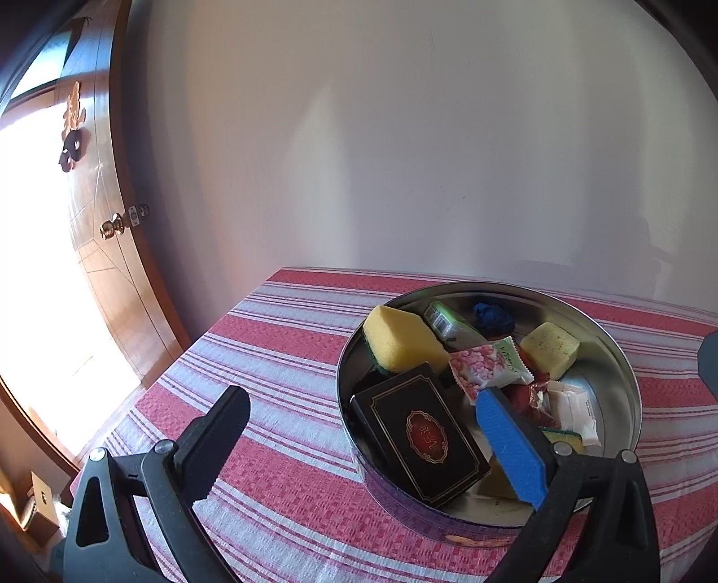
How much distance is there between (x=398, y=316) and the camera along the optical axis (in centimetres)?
23.9

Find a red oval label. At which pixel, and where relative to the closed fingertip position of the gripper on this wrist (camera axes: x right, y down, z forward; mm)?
(420, 432), offset (36, 40, 18)

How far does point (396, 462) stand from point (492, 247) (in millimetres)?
379

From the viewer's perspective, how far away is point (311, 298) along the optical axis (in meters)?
0.450

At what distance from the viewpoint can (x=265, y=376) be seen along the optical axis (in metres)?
0.303

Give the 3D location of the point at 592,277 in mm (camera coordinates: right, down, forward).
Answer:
(399, -49, 348)

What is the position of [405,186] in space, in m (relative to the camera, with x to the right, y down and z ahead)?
(0.075, -0.192, 0.412)

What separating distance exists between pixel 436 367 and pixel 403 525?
0.126 metres

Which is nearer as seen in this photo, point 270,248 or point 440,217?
point 440,217

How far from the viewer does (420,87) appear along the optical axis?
1.028 ft

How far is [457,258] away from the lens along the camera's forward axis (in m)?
0.442

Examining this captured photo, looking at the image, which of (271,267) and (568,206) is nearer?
(568,206)

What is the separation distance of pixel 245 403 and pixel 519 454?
100 mm

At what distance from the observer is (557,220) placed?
1.103 feet

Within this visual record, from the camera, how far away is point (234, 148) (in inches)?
18.98

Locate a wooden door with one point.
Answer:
(102, 251)

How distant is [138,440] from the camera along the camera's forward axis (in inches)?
8.59

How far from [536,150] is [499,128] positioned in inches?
2.51
